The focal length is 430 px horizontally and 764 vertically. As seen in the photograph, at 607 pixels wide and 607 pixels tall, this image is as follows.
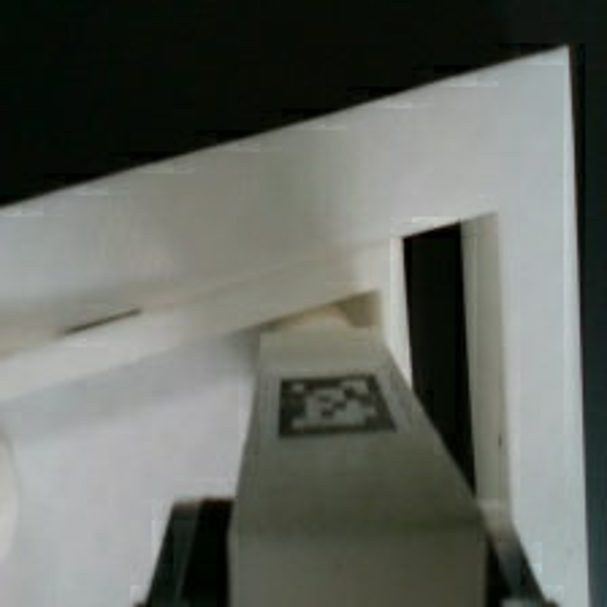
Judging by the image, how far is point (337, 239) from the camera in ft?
0.360

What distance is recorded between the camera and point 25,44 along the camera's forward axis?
5.07 inches

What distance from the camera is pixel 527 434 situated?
115 millimetres

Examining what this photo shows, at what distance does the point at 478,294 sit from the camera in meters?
0.126

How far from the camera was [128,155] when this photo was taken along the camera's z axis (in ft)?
0.438

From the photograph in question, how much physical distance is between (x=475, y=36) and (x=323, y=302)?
0.220ft

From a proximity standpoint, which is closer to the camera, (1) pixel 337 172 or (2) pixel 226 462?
(1) pixel 337 172

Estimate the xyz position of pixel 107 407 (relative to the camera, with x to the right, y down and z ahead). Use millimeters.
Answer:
(-65, 20, 138)

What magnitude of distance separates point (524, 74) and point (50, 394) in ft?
0.480

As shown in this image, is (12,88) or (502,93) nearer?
(502,93)

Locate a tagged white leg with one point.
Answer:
(340, 462)

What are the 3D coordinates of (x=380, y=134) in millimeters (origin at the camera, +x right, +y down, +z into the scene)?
(18, -23, 107)

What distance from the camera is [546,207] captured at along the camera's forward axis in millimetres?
108

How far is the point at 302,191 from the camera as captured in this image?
0.355 feet

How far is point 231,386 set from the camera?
0.136 m

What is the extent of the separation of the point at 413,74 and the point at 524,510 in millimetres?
77

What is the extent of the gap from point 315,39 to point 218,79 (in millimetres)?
31
